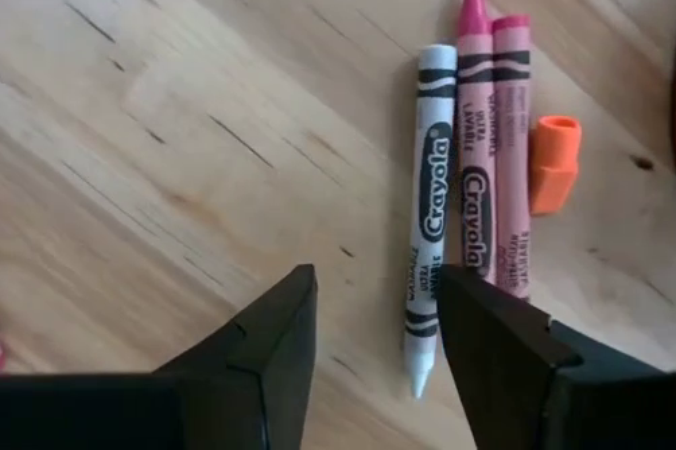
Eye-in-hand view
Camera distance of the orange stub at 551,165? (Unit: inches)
I'd estimate 4 in.
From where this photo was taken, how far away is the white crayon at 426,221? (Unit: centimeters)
11 cm from the camera.
